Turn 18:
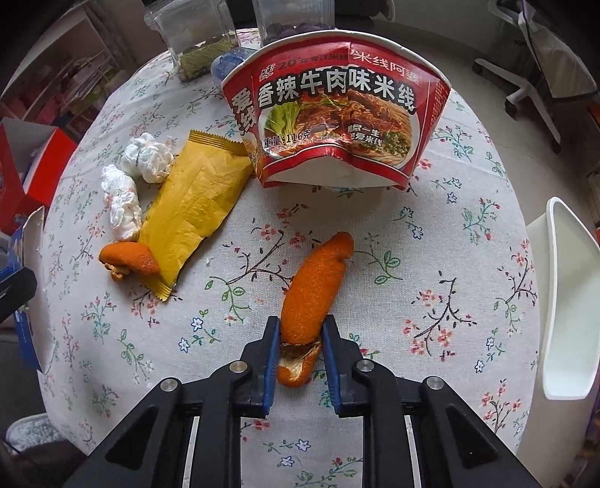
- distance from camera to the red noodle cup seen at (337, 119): 9.0 cm
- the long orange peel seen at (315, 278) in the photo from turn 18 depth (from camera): 11.5 cm
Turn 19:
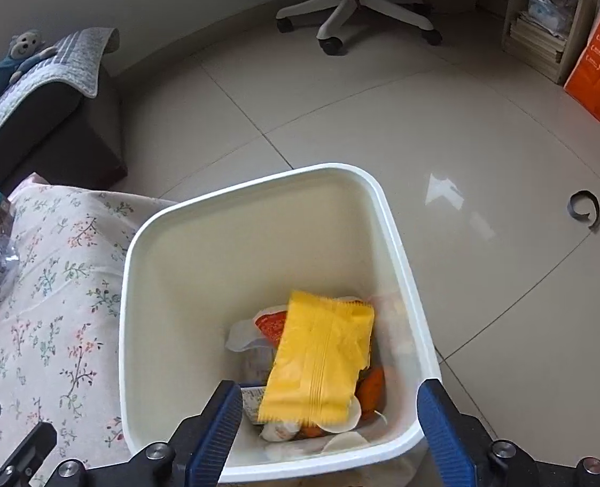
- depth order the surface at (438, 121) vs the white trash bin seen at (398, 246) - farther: the surface at (438, 121)
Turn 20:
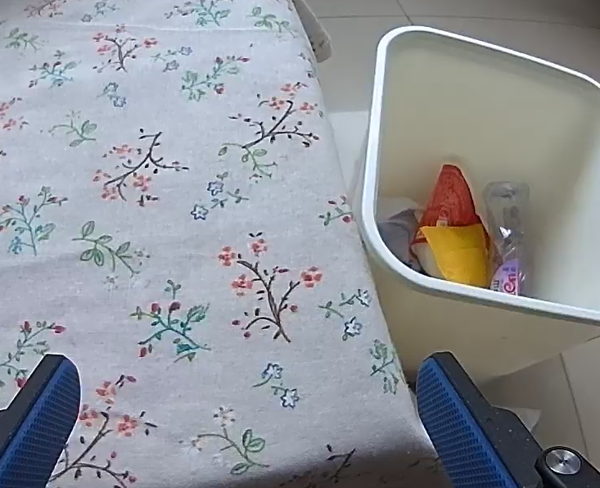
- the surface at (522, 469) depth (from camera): 7.5 cm
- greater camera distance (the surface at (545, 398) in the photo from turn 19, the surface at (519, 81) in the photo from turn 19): the surface at (519, 81) in the photo from turn 19
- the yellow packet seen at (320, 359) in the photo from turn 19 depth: 30.7 cm
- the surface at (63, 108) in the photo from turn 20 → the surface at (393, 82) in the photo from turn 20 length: 25.2 cm
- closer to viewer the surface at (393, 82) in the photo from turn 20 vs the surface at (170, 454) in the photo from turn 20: the surface at (170, 454) in the photo from turn 20
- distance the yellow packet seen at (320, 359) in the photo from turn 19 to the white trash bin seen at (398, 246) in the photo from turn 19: 15.0 cm
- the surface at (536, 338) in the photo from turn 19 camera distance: 39.4 cm
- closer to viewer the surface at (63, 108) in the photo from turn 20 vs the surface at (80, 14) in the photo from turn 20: the surface at (63, 108) in the photo from turn 20
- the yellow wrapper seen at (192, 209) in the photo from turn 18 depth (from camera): 14.3 cm
